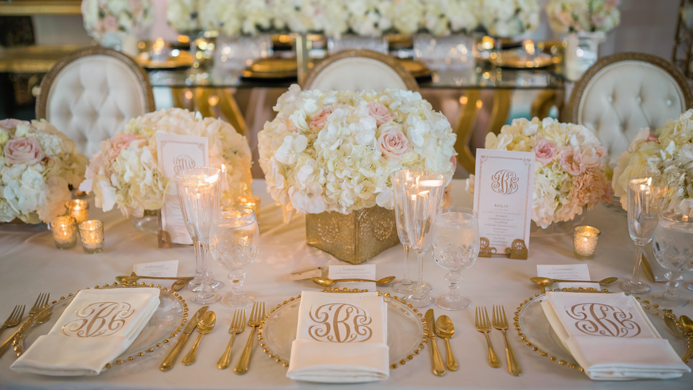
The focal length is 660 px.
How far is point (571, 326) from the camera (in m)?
1.18
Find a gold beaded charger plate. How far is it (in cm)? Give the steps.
Position in the image: (138, 347)
Edges: (19, 329), (186, 319)
Apparent span = sqrt((186 - 19)^2 + (329 - 319)^2) = 167 px
Actual span ≈ 31.5 cm
Depth = focal length * actual span / apparent span = 660 * 31.5 / 167 = 124.5 cm
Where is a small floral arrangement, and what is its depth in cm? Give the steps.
Position in the image: (349, 148)
Edges: (261, 162), (452, 131)
Apparent span = sqrt((452 - 261)^2 + (162 - 131)^2) = 193 px
Actual span ≈ 42.0 cm
Depth = focal length * actual span / apparent span = 660 * 42.0 / 193 = 143.6 cm
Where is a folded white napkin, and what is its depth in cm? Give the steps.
Position in the image: (91, 332)
Edges: (21, 372), (159, 290)
Apparent span = sqrt((159 - 21)^2 + (372 - 290)^2) = 161 px
Actual span ≈ 28.6 cm
Depth = focal length * actual span / apparent span = 660 * 28.6 / 161 = 117.2 cm
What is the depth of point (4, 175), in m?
1.59
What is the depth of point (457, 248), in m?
1.26
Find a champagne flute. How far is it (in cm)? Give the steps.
Position in the image: (644, 220)
Edges: (634, 292), (649, 174)
Apparent span = sqrt((649 - 634)^2 + (292 - 174)^2) = 119 px
Actual span ≈ 24.1 cm
Depth = focal length * actual span / apparent span = 660 * 24.1 / 119 = 133.7 cm
